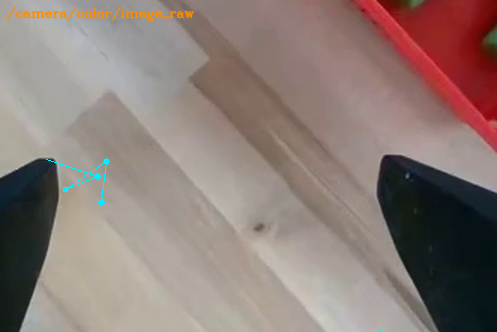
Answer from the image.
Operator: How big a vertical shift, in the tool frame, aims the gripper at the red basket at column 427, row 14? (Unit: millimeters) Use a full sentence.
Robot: In the eye-in-hand camera, the up/down gap between the gripper's aim and the red basket at column 427, row 14 is 18 millimeters up.
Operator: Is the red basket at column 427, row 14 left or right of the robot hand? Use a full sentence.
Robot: Relative to the gripper, the red basket at column 427, row 14 is on the right.
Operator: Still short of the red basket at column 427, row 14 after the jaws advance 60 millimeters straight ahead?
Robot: yes
